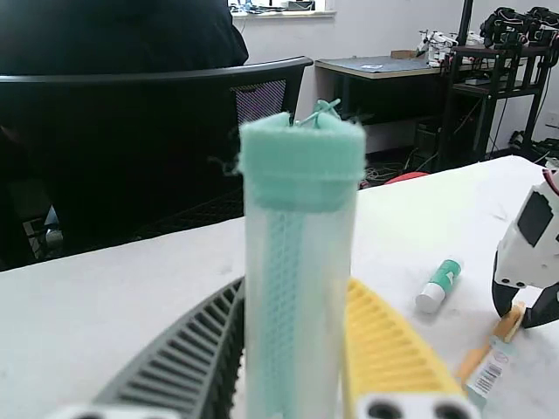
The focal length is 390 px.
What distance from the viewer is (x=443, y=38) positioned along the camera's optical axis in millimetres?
2219

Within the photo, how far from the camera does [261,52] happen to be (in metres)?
2.516

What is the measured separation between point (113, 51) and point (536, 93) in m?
2.212

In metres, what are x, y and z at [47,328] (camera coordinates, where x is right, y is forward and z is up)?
(-0.221, 0.379, -0.114)

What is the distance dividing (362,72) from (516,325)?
192.7 centimetres

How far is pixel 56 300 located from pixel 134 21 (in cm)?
47.5

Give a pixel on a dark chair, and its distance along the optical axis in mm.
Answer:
[132,131], 602 mm

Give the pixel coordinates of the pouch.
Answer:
(297, 263)

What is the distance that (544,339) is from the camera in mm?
335

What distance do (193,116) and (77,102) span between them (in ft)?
0.535

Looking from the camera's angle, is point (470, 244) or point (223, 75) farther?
point (223, 75)

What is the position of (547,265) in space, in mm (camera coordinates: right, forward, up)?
(189, 278, -40)

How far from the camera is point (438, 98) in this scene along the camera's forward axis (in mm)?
2726

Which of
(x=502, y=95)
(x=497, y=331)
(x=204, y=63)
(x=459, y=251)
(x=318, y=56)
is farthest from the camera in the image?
(x=318, y=56)

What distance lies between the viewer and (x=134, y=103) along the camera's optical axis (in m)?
0.567

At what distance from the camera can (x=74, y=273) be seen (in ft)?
1.509

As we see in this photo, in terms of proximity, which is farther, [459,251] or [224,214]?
[224,214]

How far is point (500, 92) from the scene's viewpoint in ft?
6.630

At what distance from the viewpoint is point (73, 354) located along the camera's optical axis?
13.66 inches
